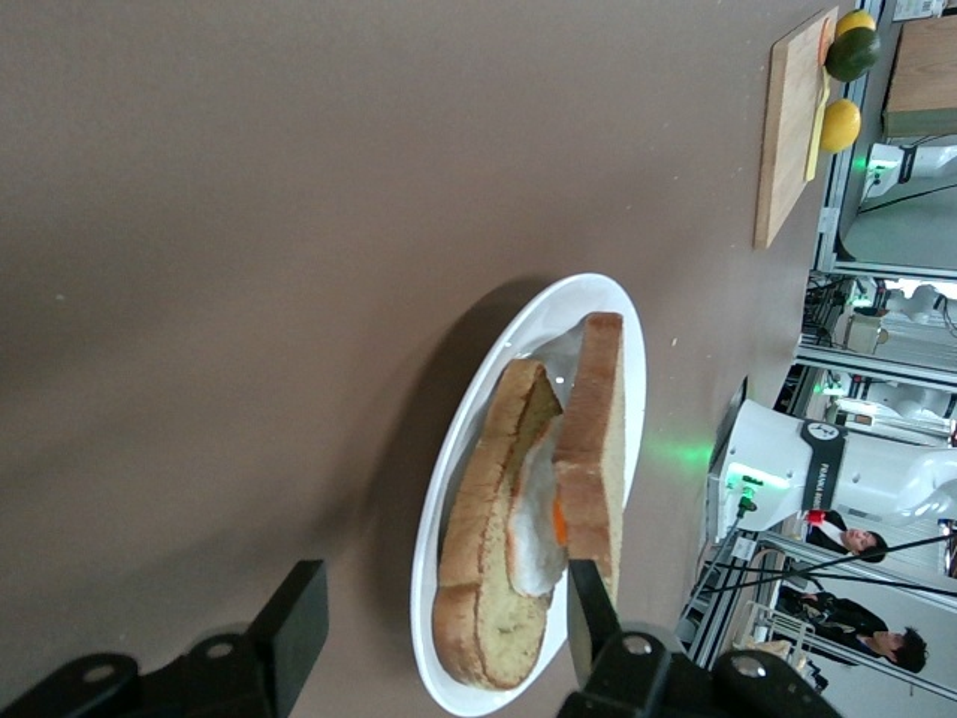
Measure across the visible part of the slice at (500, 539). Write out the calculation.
Physical span: about 14.4 cm
Edge pixels: (479, 685), (527, 360)
Span in pixels = sqrt((527 - 479)^2 + (685 - 360)^2) = 329 px
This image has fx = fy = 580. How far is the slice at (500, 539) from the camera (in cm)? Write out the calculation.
Distance = focal length * physical span / span in pixels = 580 * 14.4 / 329 = 25.4 cm
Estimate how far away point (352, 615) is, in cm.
22.9
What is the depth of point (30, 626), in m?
0.135
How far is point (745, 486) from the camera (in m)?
0.800
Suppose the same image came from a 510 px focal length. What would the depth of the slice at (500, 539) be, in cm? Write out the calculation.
Distance = focal length * physical span / span in pixels = 510 * 14.4 / 329 = 22.3 cm
